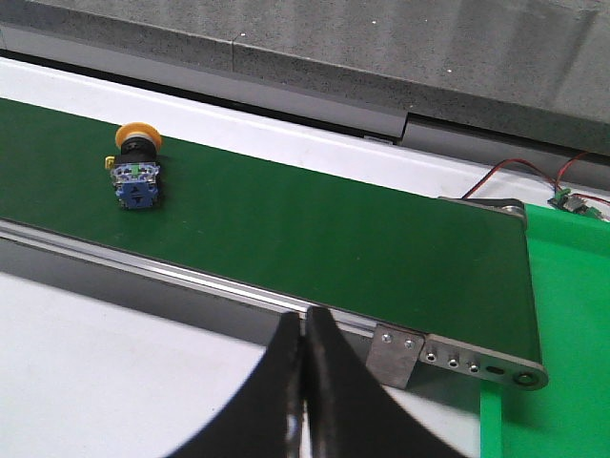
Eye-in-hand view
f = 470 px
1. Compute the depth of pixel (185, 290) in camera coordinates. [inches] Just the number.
14.1
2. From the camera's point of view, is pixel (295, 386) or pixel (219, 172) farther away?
pixel (219, 172)
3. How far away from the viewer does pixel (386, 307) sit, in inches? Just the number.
13.0
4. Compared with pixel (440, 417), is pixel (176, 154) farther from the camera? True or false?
true
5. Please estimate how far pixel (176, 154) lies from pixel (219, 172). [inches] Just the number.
1.9
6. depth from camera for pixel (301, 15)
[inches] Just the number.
25.9
